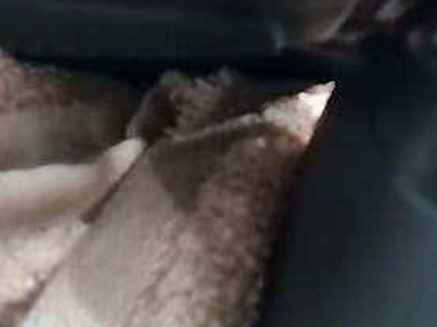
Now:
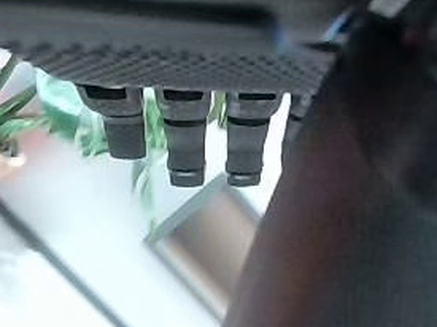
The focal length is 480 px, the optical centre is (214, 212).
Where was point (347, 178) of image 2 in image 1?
on the gripper
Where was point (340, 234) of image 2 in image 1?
on the gripper
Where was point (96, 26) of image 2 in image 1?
on the gripper
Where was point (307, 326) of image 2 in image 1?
on the gripper
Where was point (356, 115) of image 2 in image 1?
on the gripper
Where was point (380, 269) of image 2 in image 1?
on the gripper
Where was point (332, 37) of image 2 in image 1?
on the gripper
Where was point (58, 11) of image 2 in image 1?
on the gripper
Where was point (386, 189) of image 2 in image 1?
on the gripper
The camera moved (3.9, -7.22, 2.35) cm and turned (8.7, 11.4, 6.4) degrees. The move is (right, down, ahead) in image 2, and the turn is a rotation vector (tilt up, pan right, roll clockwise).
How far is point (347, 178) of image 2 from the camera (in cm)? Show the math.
Match in image 1: it moves with the camera, so can't triangulate
Depth by eye ≈ 6.2 cm
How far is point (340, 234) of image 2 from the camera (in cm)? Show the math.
Match in image 1: it moves with the camera, so can't triangulate
Depth by eye ≈ 6.3 cm
